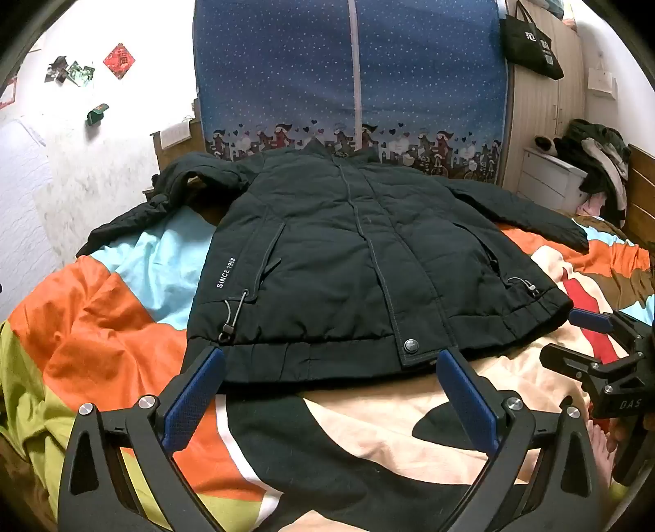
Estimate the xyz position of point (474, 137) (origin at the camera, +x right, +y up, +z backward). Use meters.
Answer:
(0.711, 0.676, -0.937)

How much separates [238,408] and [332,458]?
9.3 centimetres

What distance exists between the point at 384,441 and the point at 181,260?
14.57 inches

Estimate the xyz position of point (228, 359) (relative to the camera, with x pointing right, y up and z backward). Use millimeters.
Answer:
(-93, -77, -211)

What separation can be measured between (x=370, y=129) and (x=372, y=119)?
4.9cm

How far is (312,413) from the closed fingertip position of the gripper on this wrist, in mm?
106

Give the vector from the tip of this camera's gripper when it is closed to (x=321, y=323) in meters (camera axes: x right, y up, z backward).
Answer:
(-0.007, -0.011, -0.110)

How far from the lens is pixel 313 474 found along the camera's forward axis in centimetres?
14.9

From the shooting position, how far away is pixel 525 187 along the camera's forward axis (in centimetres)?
101.9

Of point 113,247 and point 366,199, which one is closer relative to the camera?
point 113,247

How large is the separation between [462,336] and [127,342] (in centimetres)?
40.6

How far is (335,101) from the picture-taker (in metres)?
0.884

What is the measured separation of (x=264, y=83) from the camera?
84.4 centimetres

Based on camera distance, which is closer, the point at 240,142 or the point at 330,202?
the point at 330,202

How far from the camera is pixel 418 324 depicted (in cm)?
24.6

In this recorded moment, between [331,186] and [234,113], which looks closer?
[331,186]

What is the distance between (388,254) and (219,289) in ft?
0.722

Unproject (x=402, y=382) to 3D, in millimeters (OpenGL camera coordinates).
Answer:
(72, -105, -225)

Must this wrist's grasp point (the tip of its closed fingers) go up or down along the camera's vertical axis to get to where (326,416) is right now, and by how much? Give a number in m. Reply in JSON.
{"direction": "down", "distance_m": 0.086}

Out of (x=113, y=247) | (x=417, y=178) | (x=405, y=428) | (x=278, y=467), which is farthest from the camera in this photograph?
(x=417, y=178)

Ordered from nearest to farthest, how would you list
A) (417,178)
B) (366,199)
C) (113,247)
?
(113,247)
(366,199)
(417,178)

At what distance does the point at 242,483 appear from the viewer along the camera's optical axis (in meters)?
0.134

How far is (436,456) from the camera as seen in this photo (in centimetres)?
14.8

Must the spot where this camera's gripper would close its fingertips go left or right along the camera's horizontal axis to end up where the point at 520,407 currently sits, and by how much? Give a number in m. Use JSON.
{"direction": "right", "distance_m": 0.066}

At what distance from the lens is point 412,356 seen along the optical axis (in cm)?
22.4

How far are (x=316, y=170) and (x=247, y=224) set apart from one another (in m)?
0.238

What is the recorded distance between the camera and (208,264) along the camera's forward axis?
306 mm
